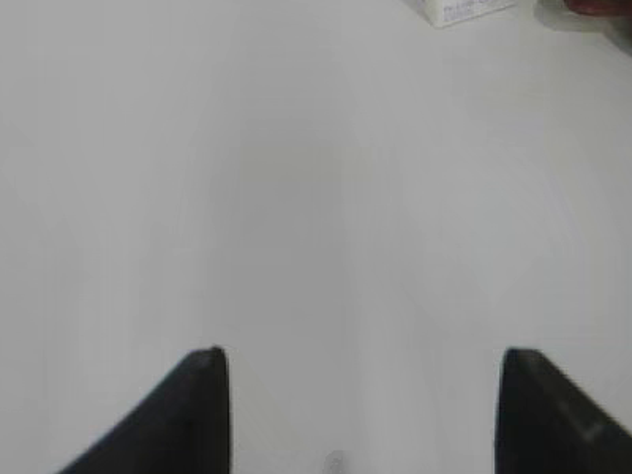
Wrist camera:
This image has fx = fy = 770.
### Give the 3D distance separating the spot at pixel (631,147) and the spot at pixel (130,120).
26.5 cm.

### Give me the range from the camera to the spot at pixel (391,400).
30.9 cm.

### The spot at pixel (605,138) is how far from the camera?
37.5 cm.

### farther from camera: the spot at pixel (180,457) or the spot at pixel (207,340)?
The spot at pixel (207,340).

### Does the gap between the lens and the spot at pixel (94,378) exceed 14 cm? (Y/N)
Y.

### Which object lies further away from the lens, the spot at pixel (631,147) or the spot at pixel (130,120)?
The spot at pixel (130,120).

